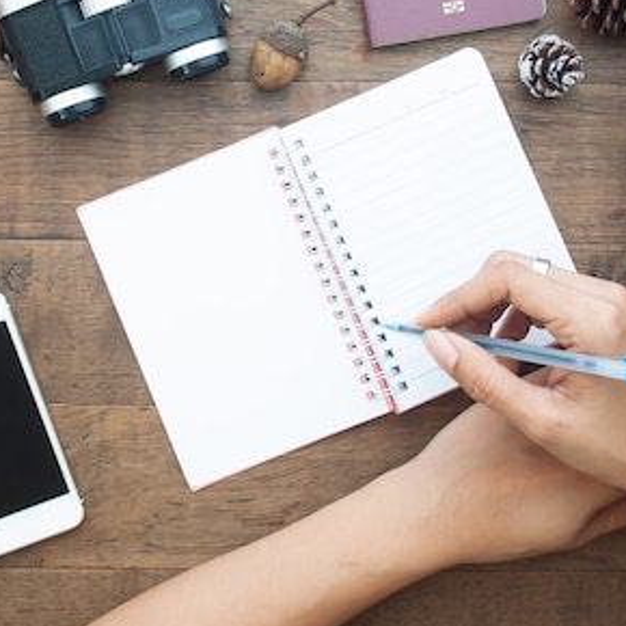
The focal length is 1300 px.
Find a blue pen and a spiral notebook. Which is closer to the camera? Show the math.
Blue pen: pixel (599, 365), depth ≈ 50.9 cm
Spiral notebook: pixel (316, 262), depth ≈ 64.6 cm
Comparison: 50.9 < 64.6
Closer: blue pen
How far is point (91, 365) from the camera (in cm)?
64.7
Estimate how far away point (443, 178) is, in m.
0.646
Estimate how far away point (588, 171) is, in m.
0.650
